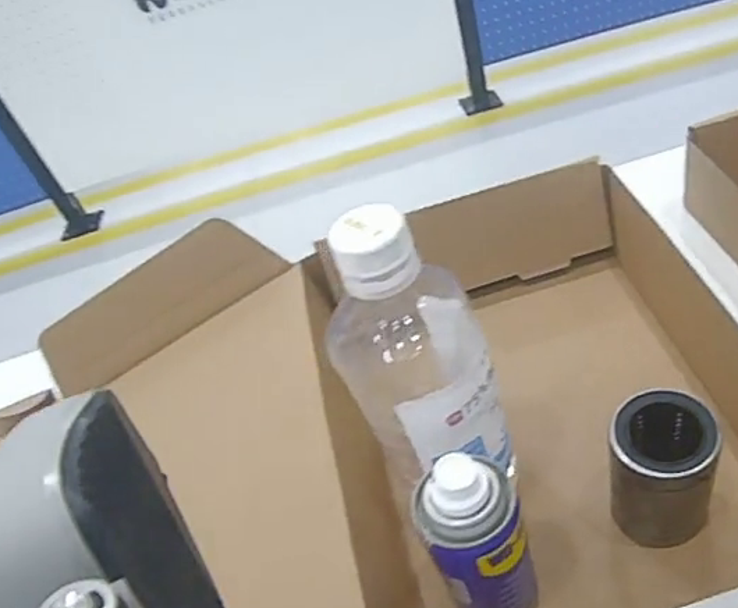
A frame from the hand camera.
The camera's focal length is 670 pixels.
Question: Identify whichever of the white cap located at column 371, row 248 and pixel column 32, row 310 lies farther from the camera.
Answer: Pixel column 32, row 310.

Question: In the actual world, the small blue-and-yellow spray can located at column 471, row 541 is how far from the white cap located at column 371, row 248? Measure in centimeters.
Answer: About 11.8 cm.

Question: farther from camera: pixel column 192, row 262 or the small blue-and-yellow spray can located at column 471, row 541?
Answer: Pixel column 192, row 262.

Question: Figure out whether pixel column 379, row 146 or pixel column 195, row 351 is nearer the camera.
Answer: Pixel column 195, row 351.

Question: What's the z-distance of pixel column 656, row 277 from the camera? Measure in centimeters.
Answer: About 41.0 cm.

Question: Now find how far pixel column 733, row 292 is from pixel column 195, row 351. Measure in centimeters.
Answer: About 36.3 cm.

Question: Checking: how far is pixel column 318, row 144 from my camera right now? Measure in centimeters.
Answer: About 252.8 cm.

